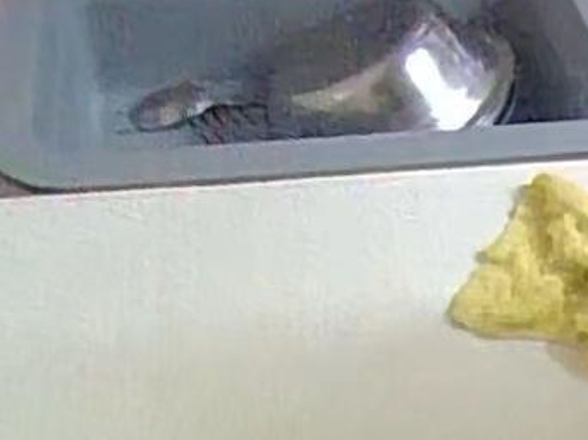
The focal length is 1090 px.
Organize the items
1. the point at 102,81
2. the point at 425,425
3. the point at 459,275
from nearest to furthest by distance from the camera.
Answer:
1. the point at 425,425
2. the point at 459,275
3. the point at 102,81

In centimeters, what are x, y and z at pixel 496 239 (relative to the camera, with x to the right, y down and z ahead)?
(10.0, 1.0, 53.2)

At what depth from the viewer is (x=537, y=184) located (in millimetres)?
535

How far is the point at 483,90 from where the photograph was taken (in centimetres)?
65.4

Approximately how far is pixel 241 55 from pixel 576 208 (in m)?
0.301

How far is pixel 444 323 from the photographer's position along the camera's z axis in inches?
19.20

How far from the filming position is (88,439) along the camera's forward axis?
44.7 centimetres

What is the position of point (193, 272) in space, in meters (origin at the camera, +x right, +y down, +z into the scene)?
(-0.046, 0.024, 0.508)

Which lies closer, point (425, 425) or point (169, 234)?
point (425, 425)

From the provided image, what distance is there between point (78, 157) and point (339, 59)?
18.5cm

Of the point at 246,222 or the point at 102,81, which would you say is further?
the point at 102,81

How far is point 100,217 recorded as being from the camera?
1.737ft

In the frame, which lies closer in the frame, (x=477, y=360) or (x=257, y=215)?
(x=477, y=360)

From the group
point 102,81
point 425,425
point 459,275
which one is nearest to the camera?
point 425,425

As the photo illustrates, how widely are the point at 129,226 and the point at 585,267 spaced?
0.215 metres

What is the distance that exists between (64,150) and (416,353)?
28.9 cm

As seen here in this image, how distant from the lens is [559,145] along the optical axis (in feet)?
1.873

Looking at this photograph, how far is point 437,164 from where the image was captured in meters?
0.559

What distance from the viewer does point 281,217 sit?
53.6 centimetres

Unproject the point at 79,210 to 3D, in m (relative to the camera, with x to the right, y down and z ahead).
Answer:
(-0.103, -0.005, 0.532)

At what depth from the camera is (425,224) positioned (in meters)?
0.540

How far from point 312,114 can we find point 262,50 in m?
0.120

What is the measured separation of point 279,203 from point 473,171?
10.2 cm
